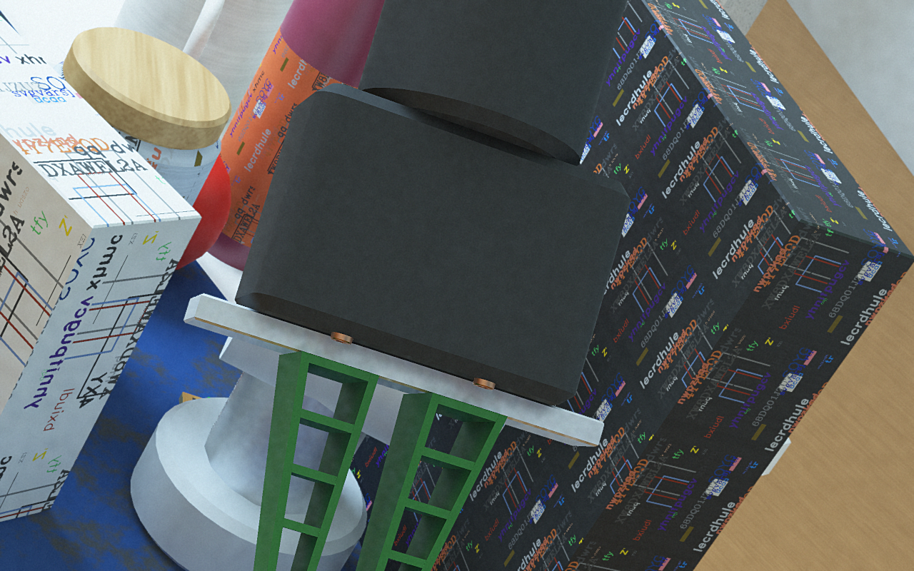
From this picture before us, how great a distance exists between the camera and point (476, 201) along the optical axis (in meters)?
0.460

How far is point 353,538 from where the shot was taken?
34.79 inches

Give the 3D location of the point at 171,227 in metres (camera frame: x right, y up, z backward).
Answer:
(-0.107, 0.022, -0.777)

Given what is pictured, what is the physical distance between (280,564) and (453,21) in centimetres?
44.2

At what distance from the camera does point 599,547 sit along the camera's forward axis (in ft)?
2.610

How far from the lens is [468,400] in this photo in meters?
0.467

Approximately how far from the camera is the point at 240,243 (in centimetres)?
108.6

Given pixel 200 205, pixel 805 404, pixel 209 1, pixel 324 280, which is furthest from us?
pixel 209 1

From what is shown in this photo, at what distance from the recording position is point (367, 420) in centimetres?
83.8

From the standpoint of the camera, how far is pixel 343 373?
1.492ft

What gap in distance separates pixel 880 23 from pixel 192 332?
4.105 metres

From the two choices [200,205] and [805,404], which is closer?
[805,404]

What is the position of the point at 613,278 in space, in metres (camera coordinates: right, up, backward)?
(0.062, 0.003, -0.816)

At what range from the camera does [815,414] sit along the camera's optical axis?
3.326 m

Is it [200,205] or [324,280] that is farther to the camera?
[200,205]

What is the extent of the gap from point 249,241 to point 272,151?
0.053 metres

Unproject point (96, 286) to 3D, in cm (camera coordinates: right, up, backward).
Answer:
(-13.4, 0.0, -76.8)

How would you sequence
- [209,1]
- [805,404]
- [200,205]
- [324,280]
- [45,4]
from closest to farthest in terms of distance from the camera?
[324,280], [805,404], [200,205], [209,1], [45,4]

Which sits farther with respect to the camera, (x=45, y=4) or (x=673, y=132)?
(x=45, y=4)

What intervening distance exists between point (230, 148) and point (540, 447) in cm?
31.9

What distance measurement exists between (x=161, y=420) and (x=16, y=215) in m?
0.153

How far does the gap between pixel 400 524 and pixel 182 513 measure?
0.107 metres

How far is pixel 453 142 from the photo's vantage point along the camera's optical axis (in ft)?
1.506
